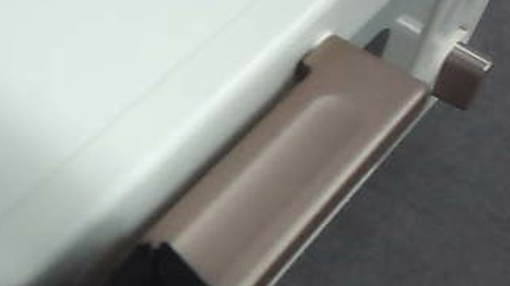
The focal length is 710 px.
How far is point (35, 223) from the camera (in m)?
0.131
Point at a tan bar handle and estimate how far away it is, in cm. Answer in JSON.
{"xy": [297, 161], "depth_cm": 15.2}
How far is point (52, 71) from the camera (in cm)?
15.1
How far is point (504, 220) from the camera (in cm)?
35.3
